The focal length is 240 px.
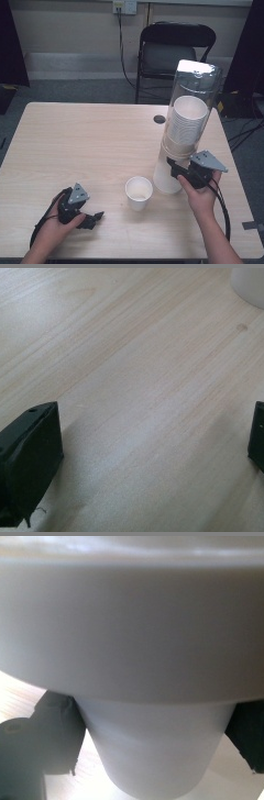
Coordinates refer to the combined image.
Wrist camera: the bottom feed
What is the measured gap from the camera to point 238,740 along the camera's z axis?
84 mm

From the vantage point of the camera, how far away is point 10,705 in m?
0.277

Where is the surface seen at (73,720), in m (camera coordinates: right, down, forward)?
(-0.019, 0.017, 0.079)

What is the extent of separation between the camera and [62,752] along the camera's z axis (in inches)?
2.92

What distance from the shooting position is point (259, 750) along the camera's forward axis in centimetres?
7.4

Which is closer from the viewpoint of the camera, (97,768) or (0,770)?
(0,770)

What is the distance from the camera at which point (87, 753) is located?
221 millimetres

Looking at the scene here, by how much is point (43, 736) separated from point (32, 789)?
0.076 feet

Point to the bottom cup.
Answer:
[156,756]

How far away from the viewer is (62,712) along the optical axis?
2.88 inches

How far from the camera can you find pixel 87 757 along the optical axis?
21.7 centimetres

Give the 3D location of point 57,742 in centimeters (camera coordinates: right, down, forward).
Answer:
(-2.3, 2.3, 7.3)

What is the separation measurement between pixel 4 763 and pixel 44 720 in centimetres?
1.8

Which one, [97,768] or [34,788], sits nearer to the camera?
[34,788]

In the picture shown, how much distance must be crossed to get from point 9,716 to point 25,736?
230 mm

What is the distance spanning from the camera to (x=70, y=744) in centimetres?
7.8
